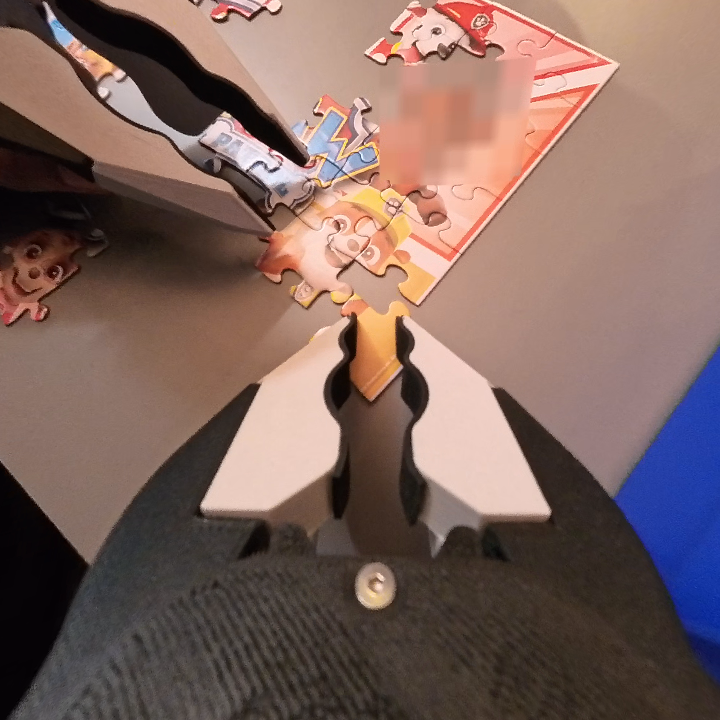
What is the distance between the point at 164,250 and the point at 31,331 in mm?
78

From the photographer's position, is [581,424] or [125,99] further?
[125,99]

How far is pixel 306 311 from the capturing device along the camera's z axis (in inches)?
6.48

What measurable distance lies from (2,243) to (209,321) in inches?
5.21

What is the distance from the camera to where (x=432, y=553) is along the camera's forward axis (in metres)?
0.135

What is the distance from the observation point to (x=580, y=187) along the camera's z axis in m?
0.156

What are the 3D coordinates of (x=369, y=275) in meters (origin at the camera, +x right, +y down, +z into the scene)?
(0.005, -0.041, 0.164)

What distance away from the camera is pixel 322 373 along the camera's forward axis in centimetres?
9.9

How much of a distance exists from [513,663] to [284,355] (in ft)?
0.448

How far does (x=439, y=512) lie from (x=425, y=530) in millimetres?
78

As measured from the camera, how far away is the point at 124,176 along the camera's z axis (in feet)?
0.403

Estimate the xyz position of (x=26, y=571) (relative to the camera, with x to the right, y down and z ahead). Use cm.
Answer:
(-17.6, 11.2, 19.7)

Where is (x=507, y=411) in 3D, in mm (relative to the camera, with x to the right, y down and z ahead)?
(37, 13, 84)

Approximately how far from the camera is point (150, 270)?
0.593 ft

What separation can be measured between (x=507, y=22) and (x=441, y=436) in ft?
0.769

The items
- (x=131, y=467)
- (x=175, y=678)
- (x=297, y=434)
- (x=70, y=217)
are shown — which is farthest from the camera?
(x=70, y=217)

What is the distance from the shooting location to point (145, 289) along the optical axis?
17.9 centimetres

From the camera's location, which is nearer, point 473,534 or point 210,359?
point 473,534

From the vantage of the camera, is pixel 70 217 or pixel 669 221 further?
pixel 70 217

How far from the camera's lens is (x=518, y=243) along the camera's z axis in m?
0.156

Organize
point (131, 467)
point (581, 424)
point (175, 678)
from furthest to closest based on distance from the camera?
point (131, 467) → point (581, 424) → point (175, 678)

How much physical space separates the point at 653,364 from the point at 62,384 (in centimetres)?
26.9

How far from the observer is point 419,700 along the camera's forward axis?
4.1cm
